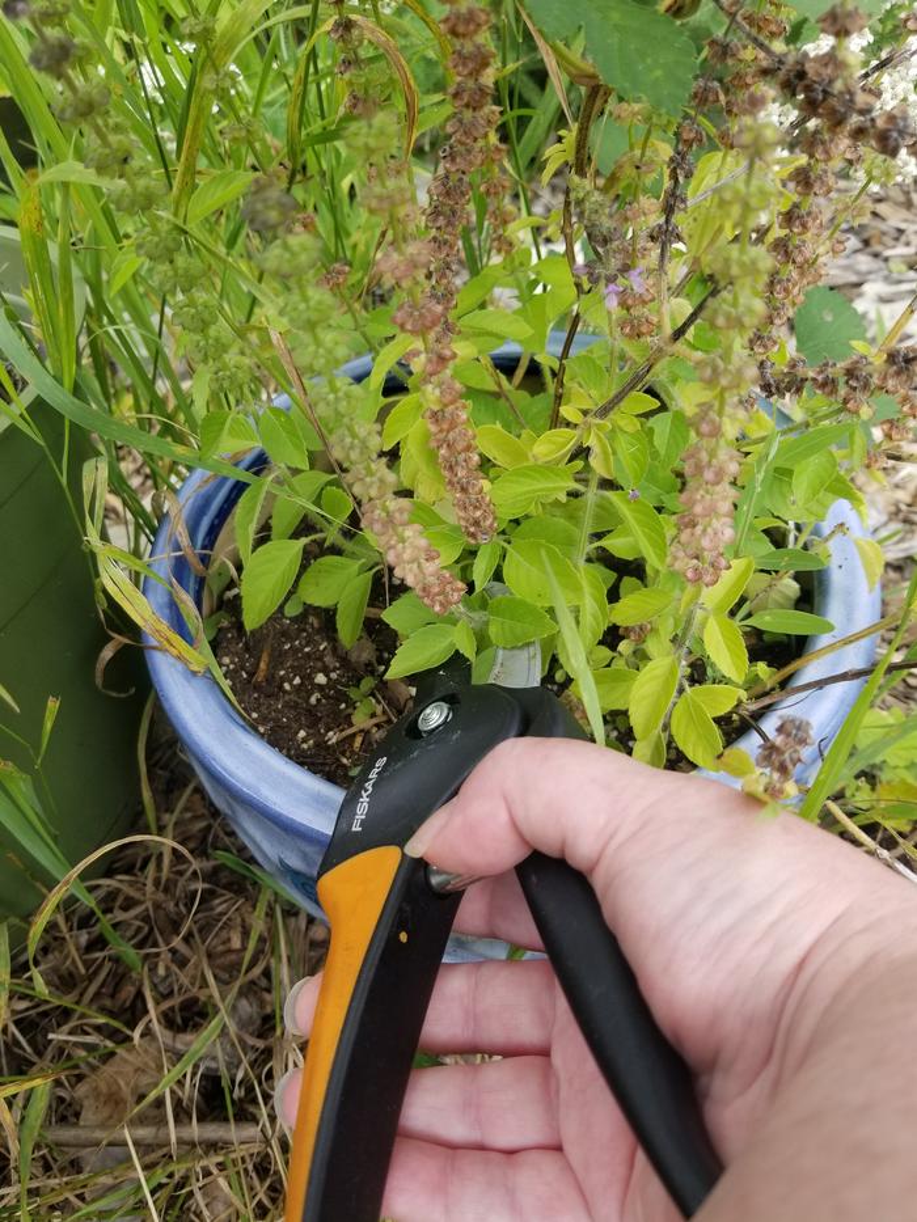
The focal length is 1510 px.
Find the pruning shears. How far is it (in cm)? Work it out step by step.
Location: (414, 941)
Opposite edges: (379, 1216), (438, 673)
Size in the image = √((438 - 379)² + (1216 - 673)²) = 546 px
Actual size ≈ 14.5 cm
Depth = focal length × actual size / size in the image = 1510 × 14.5 / 546 = 40.1 cm
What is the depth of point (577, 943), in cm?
38.6
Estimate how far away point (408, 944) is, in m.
0.41
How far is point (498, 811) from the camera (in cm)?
39.6
